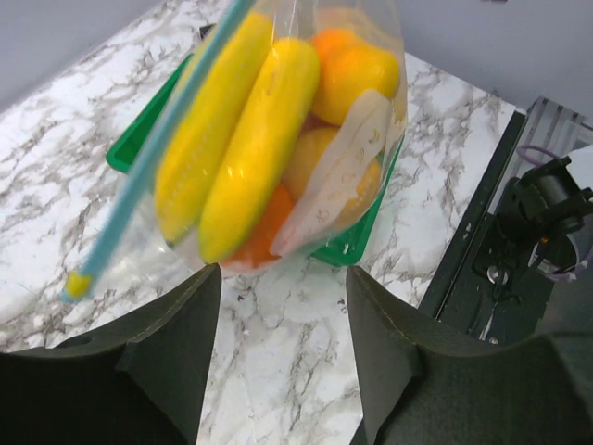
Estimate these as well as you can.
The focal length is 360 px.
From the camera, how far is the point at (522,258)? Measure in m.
Roughly 0.541 metres
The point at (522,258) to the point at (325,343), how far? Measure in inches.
Roughly 12.8 inches
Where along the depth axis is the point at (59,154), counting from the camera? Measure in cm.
Roughly 55.9 centimetres
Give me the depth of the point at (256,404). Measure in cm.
Roughly 43.3 centimetres
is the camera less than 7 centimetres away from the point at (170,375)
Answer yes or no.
No
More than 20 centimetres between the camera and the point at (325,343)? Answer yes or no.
Yes
